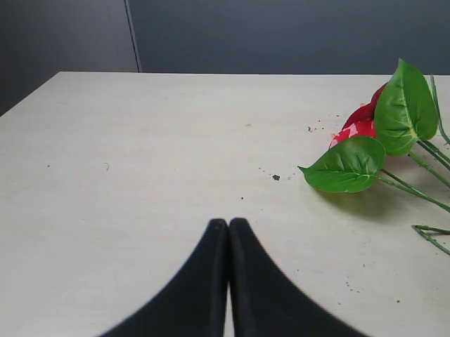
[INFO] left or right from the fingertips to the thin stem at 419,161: Right.
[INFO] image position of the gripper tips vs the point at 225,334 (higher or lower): Higher.
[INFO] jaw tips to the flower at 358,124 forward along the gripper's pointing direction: 27 centimetres.
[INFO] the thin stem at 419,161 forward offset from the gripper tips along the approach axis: 25 centimetres.
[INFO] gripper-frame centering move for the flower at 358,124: 15 centimetres right, then 3 centimetres down.
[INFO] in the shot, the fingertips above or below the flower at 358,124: Below.
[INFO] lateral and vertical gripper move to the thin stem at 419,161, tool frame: 21 centimetres right, then 7 centimetres down.
